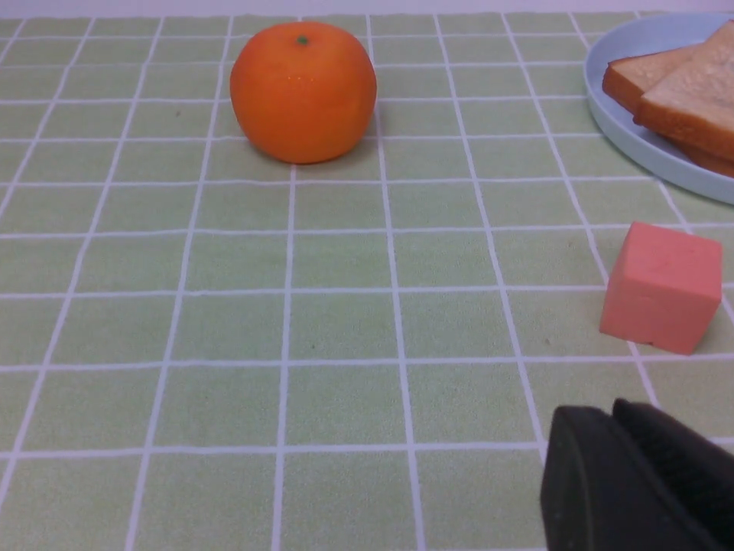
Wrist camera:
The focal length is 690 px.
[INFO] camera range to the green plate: Can't see any green plate.
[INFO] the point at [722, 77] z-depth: 14.7 inches.
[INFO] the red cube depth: 10.5 inches.
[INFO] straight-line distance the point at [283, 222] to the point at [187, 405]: 4.3 inches.
